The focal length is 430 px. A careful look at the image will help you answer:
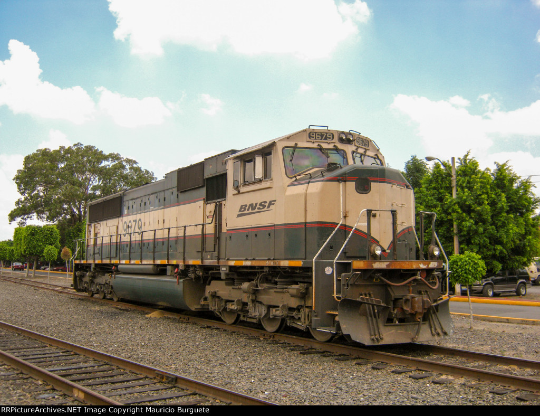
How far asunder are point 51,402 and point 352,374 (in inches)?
148

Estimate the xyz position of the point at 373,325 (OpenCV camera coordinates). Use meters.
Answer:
(1.59, 1.81, 6.62)

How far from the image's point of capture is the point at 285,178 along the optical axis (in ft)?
25.6

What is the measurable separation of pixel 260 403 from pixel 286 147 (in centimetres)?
467

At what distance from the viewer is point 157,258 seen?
12.5 m

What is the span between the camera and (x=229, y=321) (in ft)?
32.4

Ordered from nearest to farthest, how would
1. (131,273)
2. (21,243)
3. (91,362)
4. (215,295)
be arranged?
(91,362) < (215,295) < (131,273) < (21,243)

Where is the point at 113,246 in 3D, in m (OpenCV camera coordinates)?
(-5.72, 1.39, 15.65)

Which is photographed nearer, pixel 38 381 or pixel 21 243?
pixel 38 381

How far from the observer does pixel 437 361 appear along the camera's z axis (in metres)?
6.47

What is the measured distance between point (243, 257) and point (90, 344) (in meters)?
3.31

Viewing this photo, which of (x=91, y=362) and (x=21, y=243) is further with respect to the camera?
(x=21, y=243)

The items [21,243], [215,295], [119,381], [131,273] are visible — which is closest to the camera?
[119,381]

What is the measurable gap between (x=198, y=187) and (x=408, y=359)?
6.64 meters

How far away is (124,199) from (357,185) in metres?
11.0

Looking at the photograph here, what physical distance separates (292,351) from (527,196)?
18696mm

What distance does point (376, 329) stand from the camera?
6.62 metres

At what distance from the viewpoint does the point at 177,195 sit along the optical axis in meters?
12.1

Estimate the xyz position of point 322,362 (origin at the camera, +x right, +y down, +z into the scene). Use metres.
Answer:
(0.81, 2.39, 6.64)

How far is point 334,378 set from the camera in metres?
5.77

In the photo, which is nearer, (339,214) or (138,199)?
(339,214)

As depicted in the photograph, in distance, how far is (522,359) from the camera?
6.26 meters

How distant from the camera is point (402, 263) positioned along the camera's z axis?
6805mm
